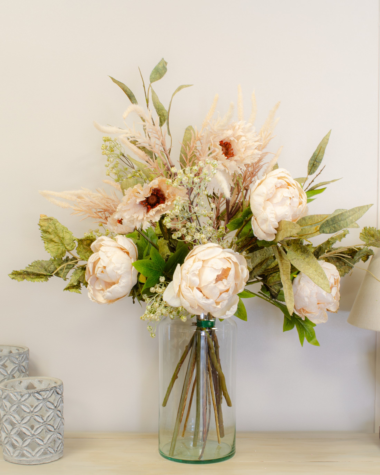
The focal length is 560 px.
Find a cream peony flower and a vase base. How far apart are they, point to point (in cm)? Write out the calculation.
Cream peony flower: at (208, 281), depth ≈ 85.0 cm
Vase base: at (194, 452), depth ≈ 101.2 cm
Gap across the image ≈ 32.4 cm
Depth gap = 101.2 - 85.0 = 16.2 cm
Total distance = √(gap across the image² + depth gap²) = √(32.4² + 16.2²) = 36.2 cm
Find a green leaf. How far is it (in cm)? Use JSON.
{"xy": [285, 277], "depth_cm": 88.3}
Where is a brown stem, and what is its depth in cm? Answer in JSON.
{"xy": [177, 371], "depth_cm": 103.4}
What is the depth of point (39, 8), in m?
1.21
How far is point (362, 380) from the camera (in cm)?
121.2
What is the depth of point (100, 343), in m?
1.19
